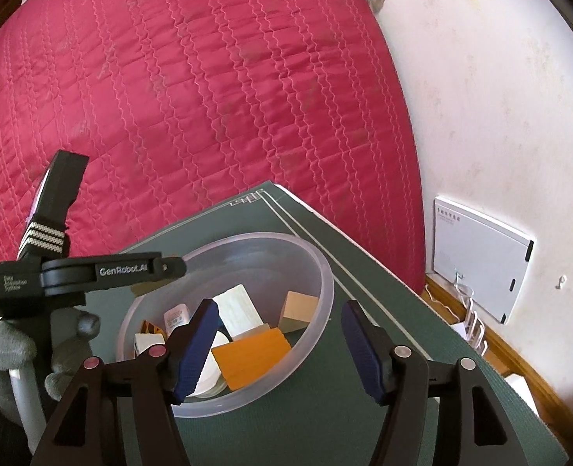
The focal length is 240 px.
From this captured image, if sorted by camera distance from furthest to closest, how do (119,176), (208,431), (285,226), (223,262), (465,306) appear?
1. (465,306)
2. (119,176)
3. (285,226)
4. (223,262)
5. (208,431)

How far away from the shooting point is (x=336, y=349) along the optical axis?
0.17m

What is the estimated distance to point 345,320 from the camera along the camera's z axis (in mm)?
103

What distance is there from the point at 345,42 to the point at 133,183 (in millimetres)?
689

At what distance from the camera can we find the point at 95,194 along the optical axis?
47.6 cm

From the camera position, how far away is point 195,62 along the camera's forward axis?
1.462ft

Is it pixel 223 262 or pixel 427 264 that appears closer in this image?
pixel 223 262

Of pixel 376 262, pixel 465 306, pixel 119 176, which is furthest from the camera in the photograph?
pixel 465 306

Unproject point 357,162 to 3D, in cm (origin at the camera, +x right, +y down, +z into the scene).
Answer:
(20.1, -19.9, 64.4)

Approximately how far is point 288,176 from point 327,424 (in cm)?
56.0

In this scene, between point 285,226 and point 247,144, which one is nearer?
point 285,226

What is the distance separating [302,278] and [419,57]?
0.72 meters

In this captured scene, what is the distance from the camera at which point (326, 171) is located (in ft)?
2.06

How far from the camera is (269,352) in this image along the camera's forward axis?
5.84 inches

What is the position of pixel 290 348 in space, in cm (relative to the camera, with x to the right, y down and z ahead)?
(0.3, 8.0, 15.3)

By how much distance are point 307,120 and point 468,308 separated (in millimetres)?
841

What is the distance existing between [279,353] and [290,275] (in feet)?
0.37

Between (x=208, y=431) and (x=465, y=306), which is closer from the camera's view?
(x=208, y=431)

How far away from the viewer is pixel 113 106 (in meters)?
0.42

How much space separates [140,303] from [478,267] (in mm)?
882

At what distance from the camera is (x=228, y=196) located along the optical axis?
0.59 metres

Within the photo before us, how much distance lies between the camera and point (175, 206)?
0.56 m

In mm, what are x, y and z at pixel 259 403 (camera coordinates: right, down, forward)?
(-18, 123, 142)
